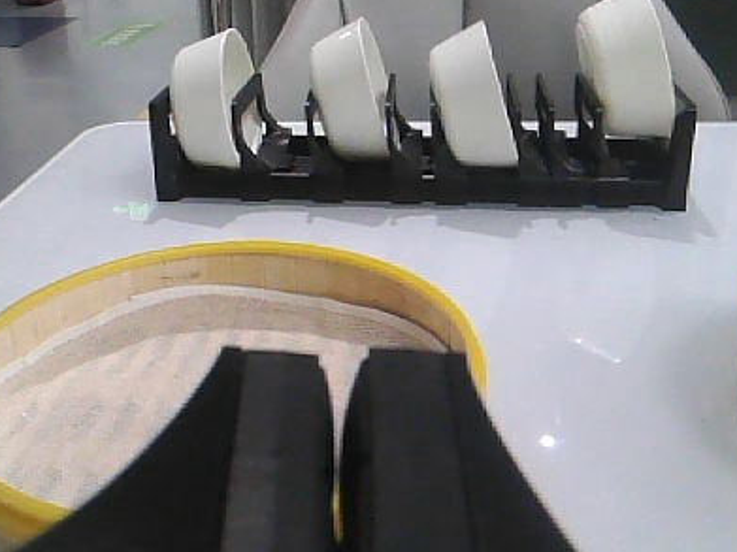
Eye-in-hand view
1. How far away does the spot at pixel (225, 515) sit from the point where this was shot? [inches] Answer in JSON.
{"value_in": 3}
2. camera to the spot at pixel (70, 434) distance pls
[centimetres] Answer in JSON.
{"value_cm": 41}
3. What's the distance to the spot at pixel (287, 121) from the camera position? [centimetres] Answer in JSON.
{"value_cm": 89}
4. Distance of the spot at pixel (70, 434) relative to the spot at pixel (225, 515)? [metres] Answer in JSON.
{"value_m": 0.35}
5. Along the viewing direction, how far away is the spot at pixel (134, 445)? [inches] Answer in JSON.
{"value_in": 16}
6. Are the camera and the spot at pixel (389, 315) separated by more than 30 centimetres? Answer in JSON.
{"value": true}
